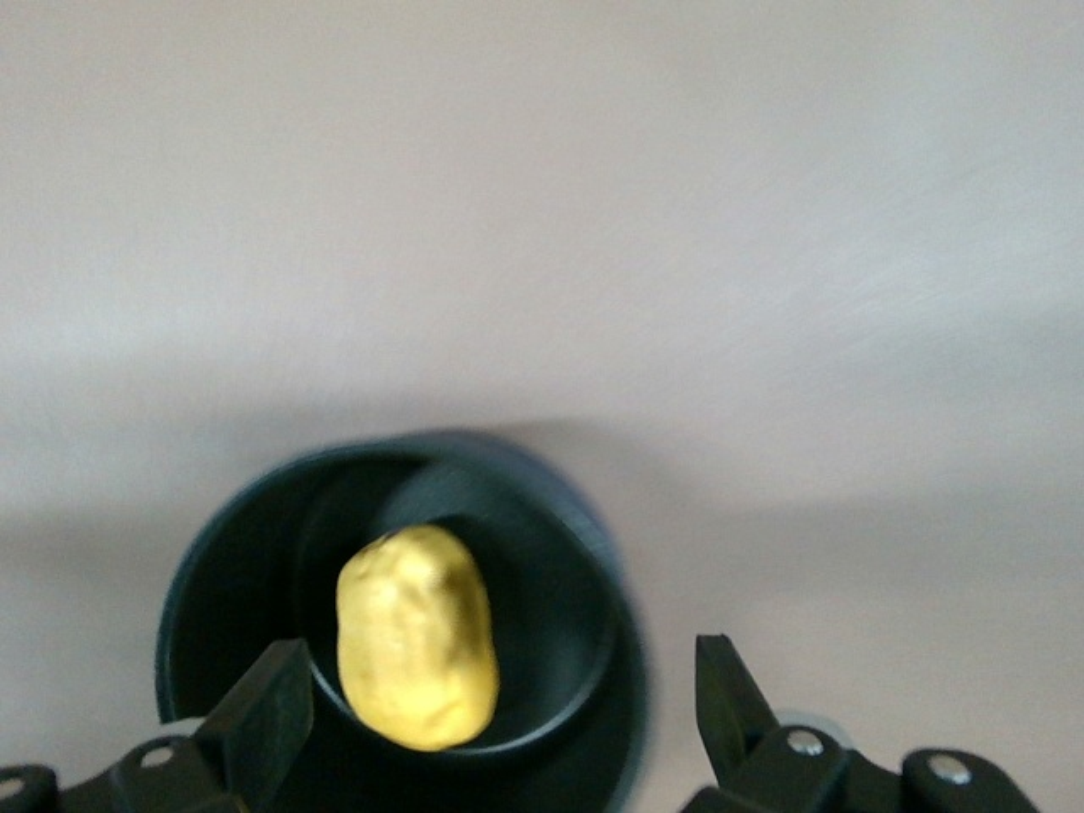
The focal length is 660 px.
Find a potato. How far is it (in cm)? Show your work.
Position in the image: (414, 634)
Edges: (398, 531), (429, 751)
Span in pixels = √((429 − 398)² + (751 − 531)²) = 222 px
Physical span ≈ 8.1 cm
Distance from the camera = focal length × physical span / span in pixels = 660 × 8.1 / 222 = 24.1 cm
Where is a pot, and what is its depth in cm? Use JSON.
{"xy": [559, 676], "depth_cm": 28.0}
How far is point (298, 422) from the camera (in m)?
0.293
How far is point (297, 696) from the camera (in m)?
0.142
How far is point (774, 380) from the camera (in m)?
0.277
